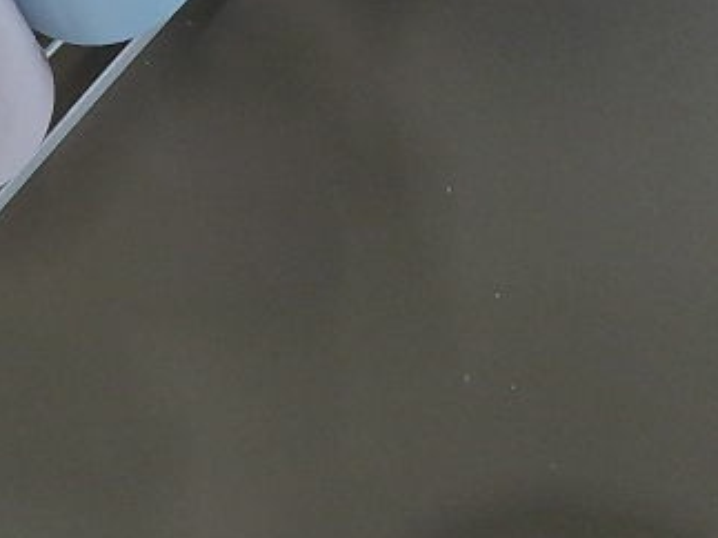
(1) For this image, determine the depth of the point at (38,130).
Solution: 31.4 centimeters
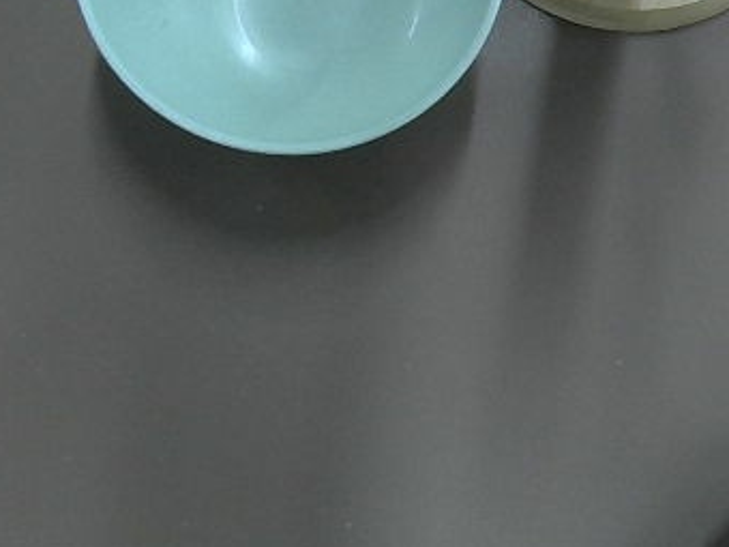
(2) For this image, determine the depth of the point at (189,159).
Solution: 36.6 centimeters
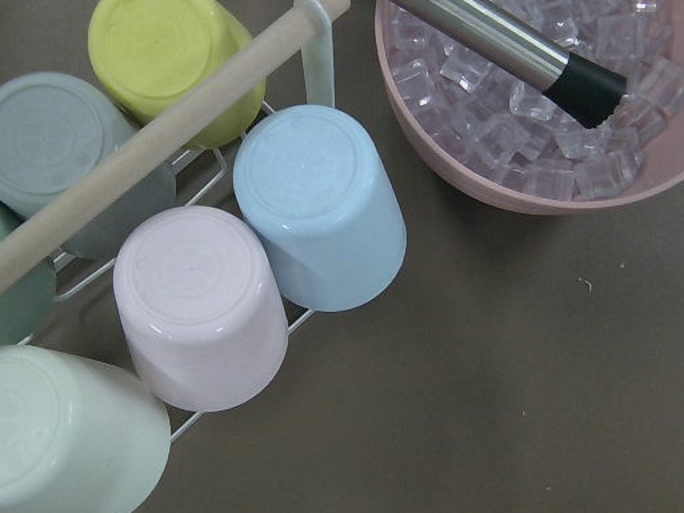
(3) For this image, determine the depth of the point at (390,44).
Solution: 35.3 centimeters
